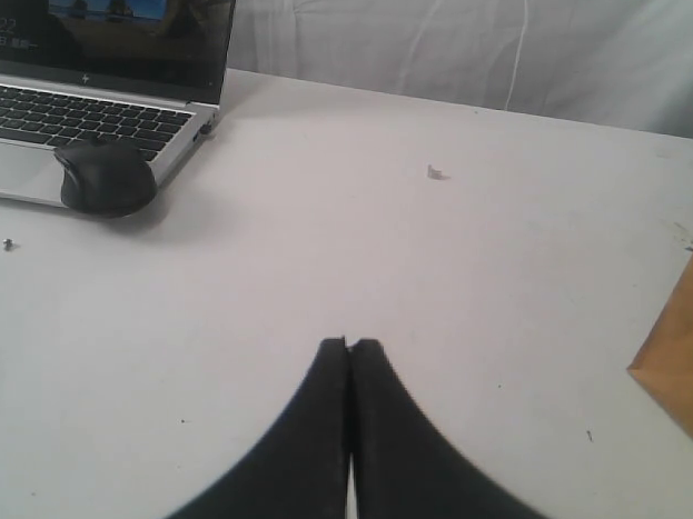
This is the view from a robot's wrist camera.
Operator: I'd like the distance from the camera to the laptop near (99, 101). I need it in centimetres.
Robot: Approx. 54.4cm.
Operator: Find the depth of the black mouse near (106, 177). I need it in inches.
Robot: Approx. 15.6in.
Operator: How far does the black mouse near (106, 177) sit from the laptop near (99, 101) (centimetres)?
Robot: Approx. 19.2cm.
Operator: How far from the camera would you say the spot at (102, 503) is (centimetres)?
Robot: Approx. 25.5cm.
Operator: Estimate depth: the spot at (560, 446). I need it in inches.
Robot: Approx. 12.2in.
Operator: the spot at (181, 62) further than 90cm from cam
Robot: No.
